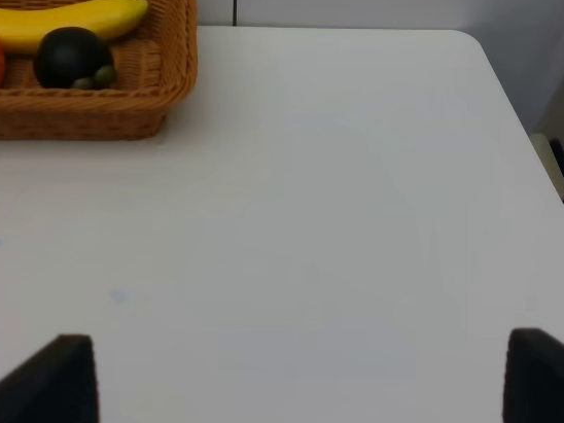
> Depth of the spot at pixel (462,127) from the viewer? Report lengths in millimetres. Digits only.
584
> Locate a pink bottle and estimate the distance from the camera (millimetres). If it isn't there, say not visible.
not visible
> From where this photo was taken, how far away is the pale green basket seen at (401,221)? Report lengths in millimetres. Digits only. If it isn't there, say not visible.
not visible
> What's the depth of the shallow light orange-tan wicker basket seen at (79,113) in this frame? Report lengths in millimetres. Digits only. If it isn't there, say not visible.
479
